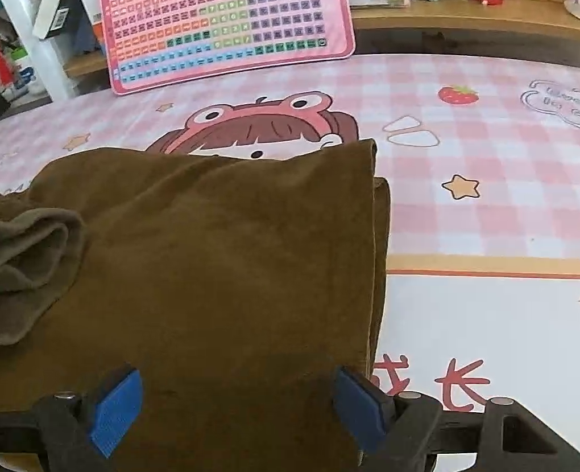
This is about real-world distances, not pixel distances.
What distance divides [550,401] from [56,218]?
0.267 metres

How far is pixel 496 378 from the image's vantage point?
0.550ft

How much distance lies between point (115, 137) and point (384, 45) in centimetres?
32.9

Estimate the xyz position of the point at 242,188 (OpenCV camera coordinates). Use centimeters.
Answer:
(-2.8, -2.9, 25.4)

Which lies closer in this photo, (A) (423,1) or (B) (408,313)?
(B) (408,313)

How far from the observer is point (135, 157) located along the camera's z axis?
31.1 cm

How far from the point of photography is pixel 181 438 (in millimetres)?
147

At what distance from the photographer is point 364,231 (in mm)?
213

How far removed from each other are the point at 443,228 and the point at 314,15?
0.322 metres

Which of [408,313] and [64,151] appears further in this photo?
[64,151]

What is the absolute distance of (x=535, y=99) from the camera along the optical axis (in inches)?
13.15

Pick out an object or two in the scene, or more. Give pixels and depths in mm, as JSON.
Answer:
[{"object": "olive-brown garment", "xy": [204, 258], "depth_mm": 226}, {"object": "pink checked table cover", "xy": [504, 167], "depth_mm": 271}]

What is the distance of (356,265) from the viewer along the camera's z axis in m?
0.202

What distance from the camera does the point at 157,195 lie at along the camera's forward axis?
10.74 inches

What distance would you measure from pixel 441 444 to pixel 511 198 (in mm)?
211

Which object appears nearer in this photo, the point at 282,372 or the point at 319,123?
the point at 282,372

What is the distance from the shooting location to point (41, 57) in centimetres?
54.3

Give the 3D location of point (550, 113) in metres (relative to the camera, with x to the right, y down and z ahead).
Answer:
(0.234, -0.112, 0.316)
